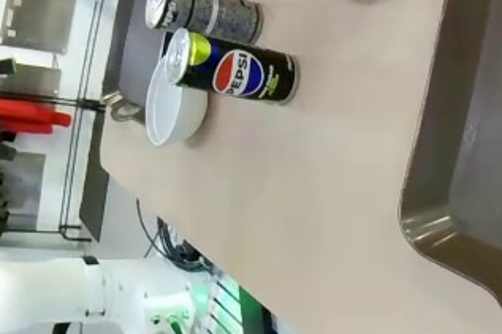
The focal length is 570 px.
the can @ (239,70) how wide
[cm] No need to be exact. Digits only. -> 4
How long is the can @ (239,70), as best you can tell, in cm? No need to be exact. Digits only. -> 12
Looking at this photo, what's the depth of the can @ (239,70), in cm? No need to be exact. Digits only. -> 49
